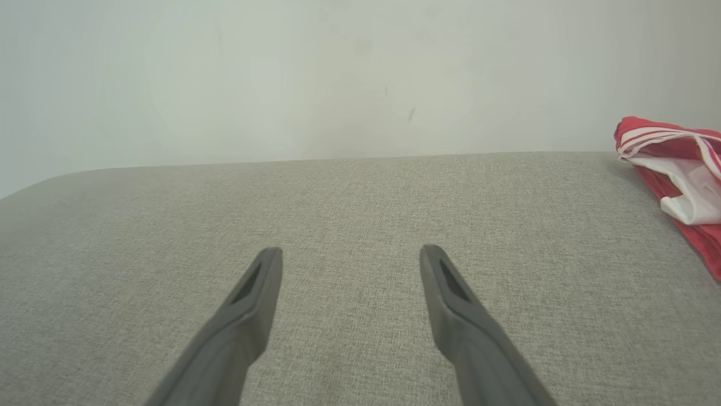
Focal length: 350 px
### camera-to-pale wall near (264, 58) minus camera-to-surface at (686, 37), in millimeters? No need to be exact. Leave out the unit.
138

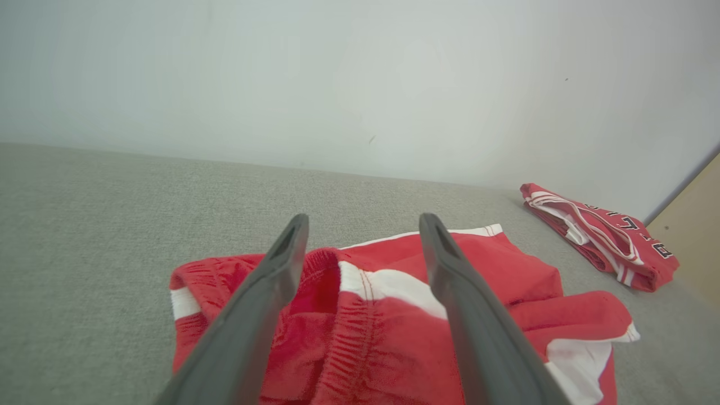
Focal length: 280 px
### camera-to-jersey near (602, 237) minus camera-to-garment near (506, 281), in millimeters? No need to be exact. Leave out the unit.
143

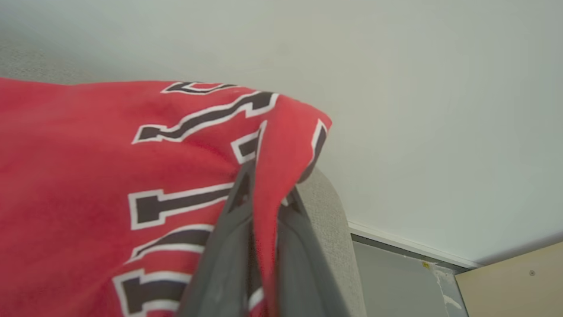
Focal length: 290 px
### camera-to-surface at (409, 188) minus camera-to-surface at (492, 98), in millimeters? No need to be exact. Leave out the unit.
143

